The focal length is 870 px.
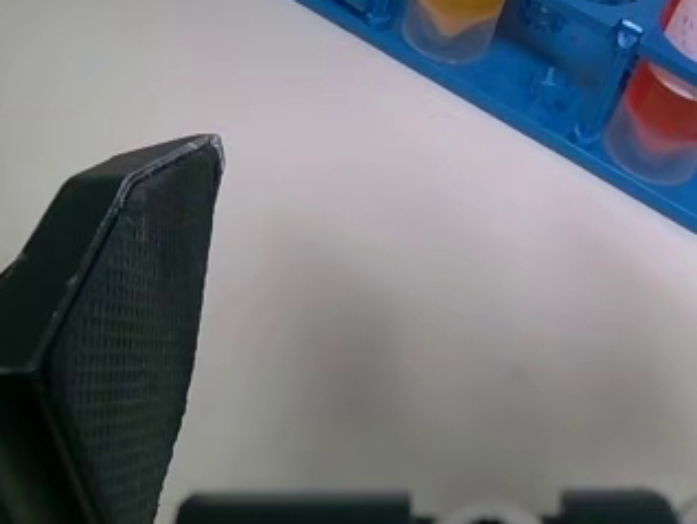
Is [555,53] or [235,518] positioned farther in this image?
[555,53]

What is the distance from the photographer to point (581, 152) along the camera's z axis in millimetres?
232

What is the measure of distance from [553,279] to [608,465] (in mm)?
47

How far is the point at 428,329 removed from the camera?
0.634 ft

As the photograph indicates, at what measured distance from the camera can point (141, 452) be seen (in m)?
0.08

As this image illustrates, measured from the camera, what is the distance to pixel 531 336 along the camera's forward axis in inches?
7.75

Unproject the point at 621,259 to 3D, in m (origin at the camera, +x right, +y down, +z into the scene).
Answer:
(0.069, -0.001, 0.217)

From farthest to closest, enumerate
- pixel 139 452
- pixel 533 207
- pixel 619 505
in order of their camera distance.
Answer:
pixel 533 207, pixel 139 452, pixel 619 505

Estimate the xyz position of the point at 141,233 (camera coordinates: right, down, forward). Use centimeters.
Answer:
(-1.9, -0.3, 8.0)

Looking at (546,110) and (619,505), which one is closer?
(619,505)

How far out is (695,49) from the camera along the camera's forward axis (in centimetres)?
20.5

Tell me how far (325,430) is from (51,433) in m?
0.11

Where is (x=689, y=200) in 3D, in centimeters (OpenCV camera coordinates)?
(9.2, -1.6, 22.9)

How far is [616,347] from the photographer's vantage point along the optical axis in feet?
0.66

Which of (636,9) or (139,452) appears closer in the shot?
(139,452)

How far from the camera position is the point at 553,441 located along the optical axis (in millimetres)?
182

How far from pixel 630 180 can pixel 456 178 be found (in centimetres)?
4.8

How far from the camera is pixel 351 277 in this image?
198mm

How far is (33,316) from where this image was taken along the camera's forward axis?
0.07m

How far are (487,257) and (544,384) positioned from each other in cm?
3.5

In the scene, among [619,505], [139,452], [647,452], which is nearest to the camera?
[619,505]

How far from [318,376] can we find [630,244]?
92mm
